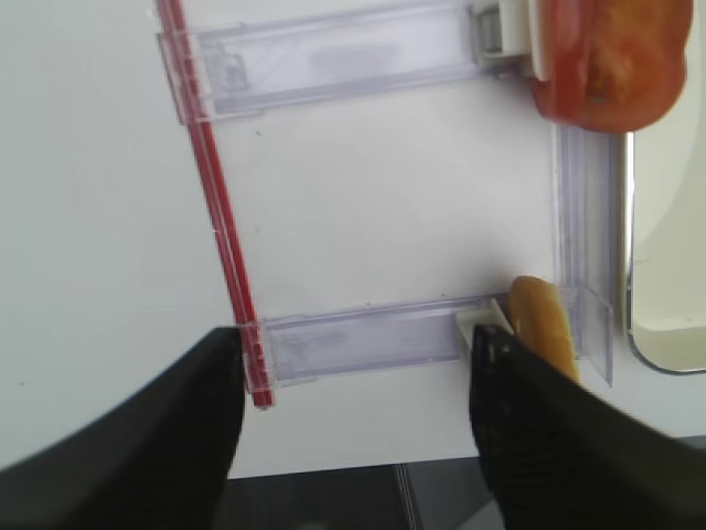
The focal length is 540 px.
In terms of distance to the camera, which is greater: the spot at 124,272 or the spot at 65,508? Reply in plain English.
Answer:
Comparing the spot at 65,508 and the spot at 124,272, the more distant object is the spot at 124,272.
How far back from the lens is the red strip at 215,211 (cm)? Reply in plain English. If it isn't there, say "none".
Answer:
The red strip at 215,211 sits 26.1 centimeters from the camera.
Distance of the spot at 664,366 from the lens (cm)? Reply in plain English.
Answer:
The camera is separated from the spot at 664,366 by 25.9 centimeters.
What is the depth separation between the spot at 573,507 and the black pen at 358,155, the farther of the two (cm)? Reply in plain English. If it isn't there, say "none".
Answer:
none
